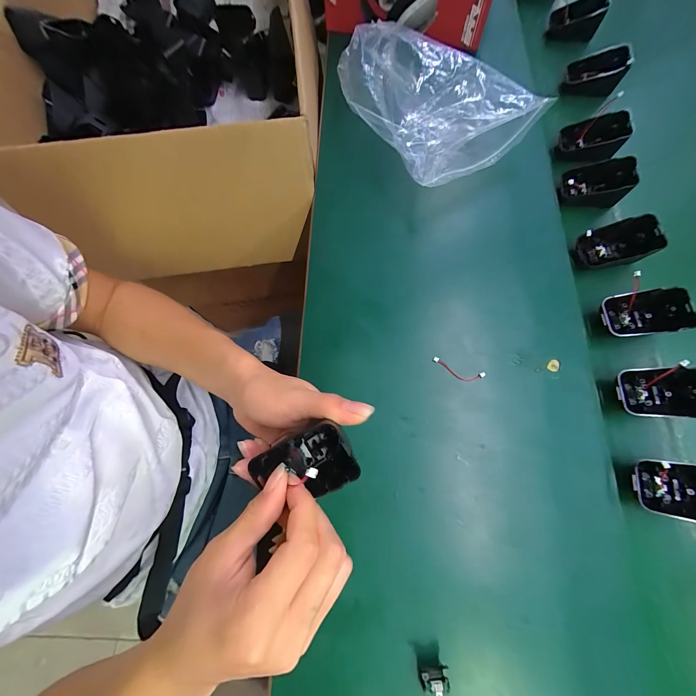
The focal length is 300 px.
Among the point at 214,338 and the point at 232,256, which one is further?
the point at 232,256

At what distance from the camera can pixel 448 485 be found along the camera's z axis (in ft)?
0.89

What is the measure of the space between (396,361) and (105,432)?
29.5 centimetres

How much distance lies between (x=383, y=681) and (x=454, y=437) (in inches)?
7.81

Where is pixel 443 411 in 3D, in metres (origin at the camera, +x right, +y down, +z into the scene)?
(0.094, 0.063, 0.291)

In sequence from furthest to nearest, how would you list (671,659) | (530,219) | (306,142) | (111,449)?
(671,659)
(530,219)
(306,142)
(111,449)

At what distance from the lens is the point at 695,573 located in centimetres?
58.8

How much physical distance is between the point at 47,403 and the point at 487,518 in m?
0.38

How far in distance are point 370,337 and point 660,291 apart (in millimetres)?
290

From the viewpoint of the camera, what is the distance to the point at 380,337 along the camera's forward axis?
31.6cm

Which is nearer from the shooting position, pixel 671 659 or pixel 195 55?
pixel 195 55

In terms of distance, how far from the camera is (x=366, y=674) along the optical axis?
0.23 metres

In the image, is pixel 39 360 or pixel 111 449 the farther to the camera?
pixel 111 449

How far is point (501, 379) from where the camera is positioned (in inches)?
11.70

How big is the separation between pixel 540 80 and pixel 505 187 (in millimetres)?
248

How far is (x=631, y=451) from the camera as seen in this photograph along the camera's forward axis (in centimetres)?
28.6

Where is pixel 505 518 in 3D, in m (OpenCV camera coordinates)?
(0.140, 0.151, 0.262)

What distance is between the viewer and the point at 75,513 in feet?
0.77

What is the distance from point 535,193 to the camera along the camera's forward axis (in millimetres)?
387

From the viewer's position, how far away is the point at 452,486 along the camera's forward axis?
27.0 centimetres

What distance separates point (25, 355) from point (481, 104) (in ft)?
1.69

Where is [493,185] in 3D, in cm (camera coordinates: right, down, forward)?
(19.1, -21.4, 38.8)

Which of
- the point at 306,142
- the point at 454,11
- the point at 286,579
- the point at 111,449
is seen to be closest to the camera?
the point at 286,579
